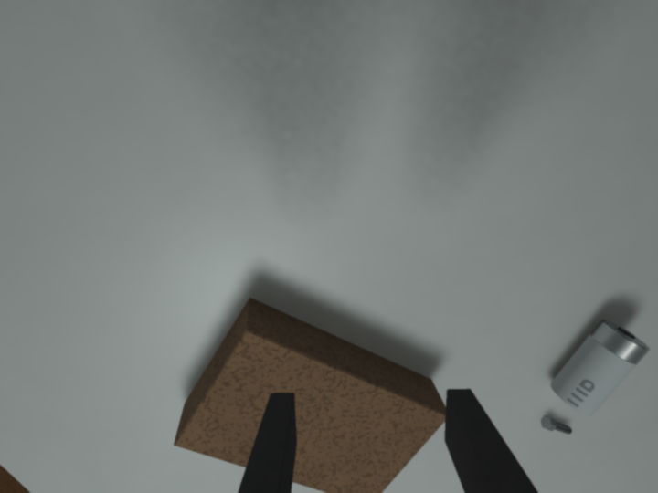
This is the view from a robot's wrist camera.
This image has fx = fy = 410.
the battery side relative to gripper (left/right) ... right
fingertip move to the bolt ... 128mm to the right, then 88mm down, then 116mm forward
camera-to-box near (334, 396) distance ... 203mm
